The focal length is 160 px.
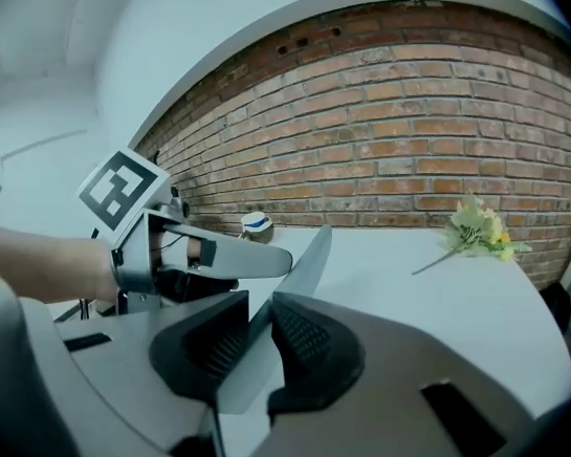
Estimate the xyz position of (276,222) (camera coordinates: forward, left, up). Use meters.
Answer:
(0.726, 0.043, 0.026)

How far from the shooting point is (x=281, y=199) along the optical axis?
2.166 ft

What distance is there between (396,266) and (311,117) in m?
0.498

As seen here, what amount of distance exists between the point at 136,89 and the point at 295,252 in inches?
53.84

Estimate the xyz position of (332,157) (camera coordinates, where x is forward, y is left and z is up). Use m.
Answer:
(0.504, -0.165, 0.236)

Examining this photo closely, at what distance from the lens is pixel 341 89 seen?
38.6cm

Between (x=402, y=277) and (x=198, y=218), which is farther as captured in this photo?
(x=198, y=218)

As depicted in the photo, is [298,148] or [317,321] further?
[298,148]

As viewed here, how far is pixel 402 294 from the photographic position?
0.247m

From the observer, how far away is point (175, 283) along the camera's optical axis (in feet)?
0.405

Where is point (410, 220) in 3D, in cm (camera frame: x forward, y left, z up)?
(49.0, -43.5, 2.0)

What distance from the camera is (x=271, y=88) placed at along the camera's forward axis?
0.453 meters

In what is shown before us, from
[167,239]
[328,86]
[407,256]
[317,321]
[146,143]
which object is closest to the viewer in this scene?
[317,321]

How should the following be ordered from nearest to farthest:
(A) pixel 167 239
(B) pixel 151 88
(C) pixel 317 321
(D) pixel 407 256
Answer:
(C) pixel 317 321
(A) pixel 167 239
(D) pixel 407 256
(B) pixel 151 88

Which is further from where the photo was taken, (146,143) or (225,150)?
(146,143)

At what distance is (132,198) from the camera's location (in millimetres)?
80

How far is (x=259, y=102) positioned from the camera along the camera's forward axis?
49.5 cm

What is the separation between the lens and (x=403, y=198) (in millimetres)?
469

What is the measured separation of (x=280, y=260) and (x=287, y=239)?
0.348 meters

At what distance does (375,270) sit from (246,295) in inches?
11.97

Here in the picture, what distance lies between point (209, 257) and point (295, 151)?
53.4 cm

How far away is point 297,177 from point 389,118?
0.369m

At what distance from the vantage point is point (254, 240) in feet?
1.538
